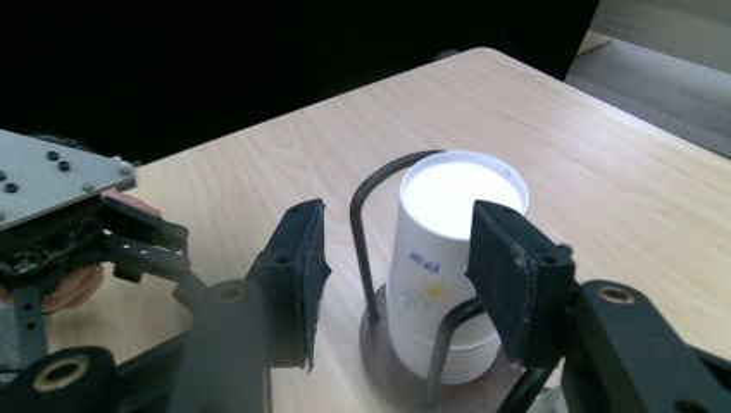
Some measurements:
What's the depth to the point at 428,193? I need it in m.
It's roughly 0.171 m from the lens.
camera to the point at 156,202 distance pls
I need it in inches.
About 15.1 in from the camera.
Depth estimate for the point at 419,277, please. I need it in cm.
It's about 16.9 cm away.
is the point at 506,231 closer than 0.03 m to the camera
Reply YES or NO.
NO
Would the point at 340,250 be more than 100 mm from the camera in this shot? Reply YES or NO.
YES
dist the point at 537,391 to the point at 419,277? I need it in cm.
Somewhere around 7.6 cm.
